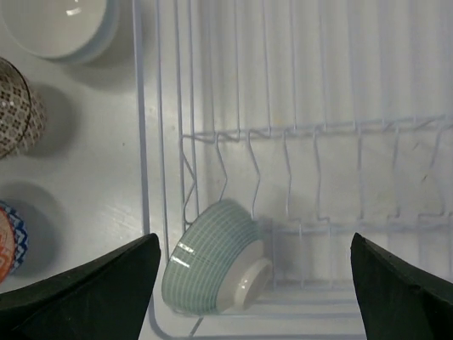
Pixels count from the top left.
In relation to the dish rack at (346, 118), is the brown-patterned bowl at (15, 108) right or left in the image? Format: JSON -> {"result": "left"}
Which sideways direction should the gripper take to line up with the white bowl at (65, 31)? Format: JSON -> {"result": "left"}
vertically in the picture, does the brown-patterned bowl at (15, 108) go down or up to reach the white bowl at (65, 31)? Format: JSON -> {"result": "up"}
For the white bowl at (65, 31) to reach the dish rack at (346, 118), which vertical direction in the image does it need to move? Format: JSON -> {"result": "down"}
